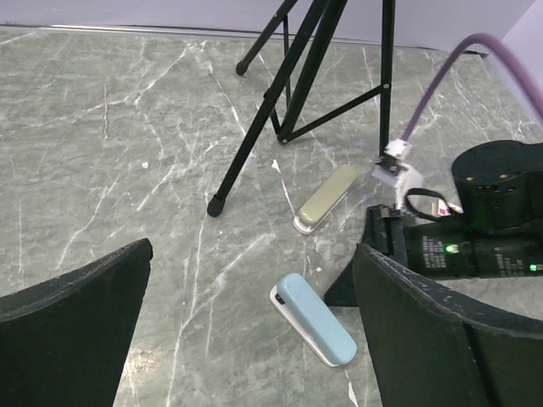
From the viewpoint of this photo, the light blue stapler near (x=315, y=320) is 35.1 centimeters away.
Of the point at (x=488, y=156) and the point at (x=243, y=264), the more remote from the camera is the point at (x=243, y=264).
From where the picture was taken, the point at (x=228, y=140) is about 50.4 centimeters away.
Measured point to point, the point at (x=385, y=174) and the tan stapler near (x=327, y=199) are 8.7 centimeters apart.
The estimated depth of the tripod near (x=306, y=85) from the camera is 43.4 centimeters.
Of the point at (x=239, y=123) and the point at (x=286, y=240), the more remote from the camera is the point at (x=239, y=123).
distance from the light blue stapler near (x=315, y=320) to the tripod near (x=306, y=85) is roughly 27.6 centimeters
